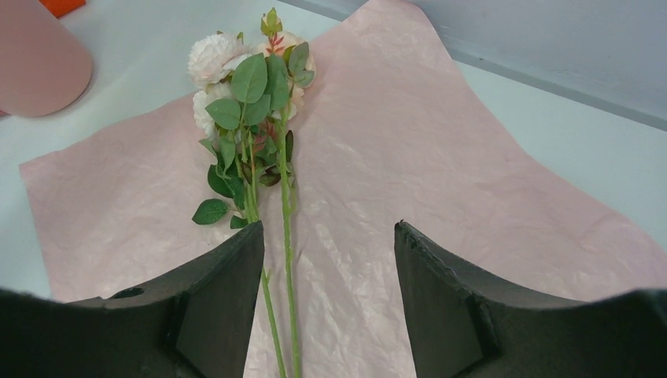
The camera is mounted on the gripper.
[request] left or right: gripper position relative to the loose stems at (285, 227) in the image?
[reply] right
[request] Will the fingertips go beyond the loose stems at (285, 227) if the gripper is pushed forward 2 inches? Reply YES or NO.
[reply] NO.
